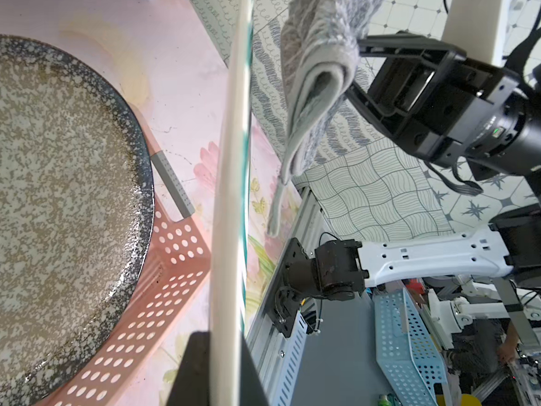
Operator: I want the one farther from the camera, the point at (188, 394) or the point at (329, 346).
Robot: the point at (329, 346)
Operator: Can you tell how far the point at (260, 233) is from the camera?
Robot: 609 millimeters
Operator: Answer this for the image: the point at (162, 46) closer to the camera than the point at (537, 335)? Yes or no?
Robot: yes
